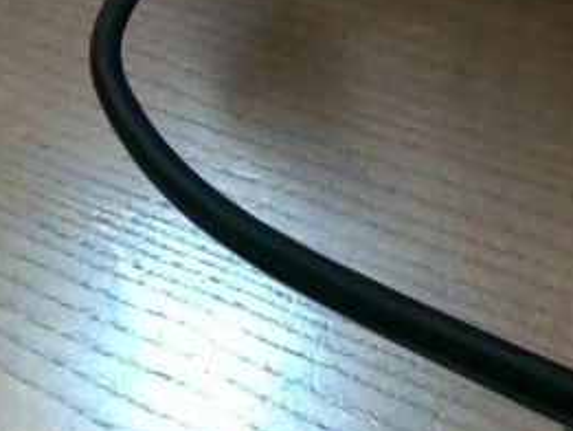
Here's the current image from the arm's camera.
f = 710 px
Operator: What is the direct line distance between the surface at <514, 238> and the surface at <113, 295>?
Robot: Approximately 0.099 m.
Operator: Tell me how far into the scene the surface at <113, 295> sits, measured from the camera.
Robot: Approximately 0.184 m.
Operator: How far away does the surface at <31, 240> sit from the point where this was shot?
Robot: Approximately 0.184 m.
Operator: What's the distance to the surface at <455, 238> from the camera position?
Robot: Approximately 0.168 m.
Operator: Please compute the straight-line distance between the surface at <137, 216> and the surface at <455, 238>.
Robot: Approximately 0.076 m.
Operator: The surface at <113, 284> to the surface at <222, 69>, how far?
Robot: Approximately 0.063 m.
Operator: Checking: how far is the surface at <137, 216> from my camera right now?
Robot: Approximately 0.178 m.
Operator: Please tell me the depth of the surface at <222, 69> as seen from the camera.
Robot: Approximately 0.166 m.
